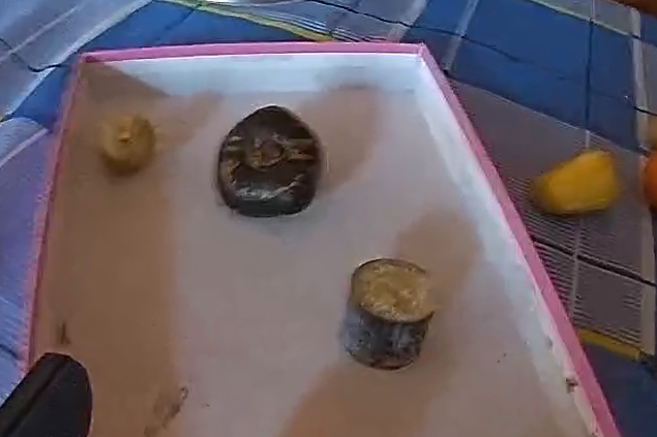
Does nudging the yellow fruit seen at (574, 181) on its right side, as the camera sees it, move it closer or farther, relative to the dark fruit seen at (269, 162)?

closer

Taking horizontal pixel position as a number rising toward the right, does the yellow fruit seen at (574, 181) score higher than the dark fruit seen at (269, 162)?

yes

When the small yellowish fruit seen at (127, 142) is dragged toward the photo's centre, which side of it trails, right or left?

left

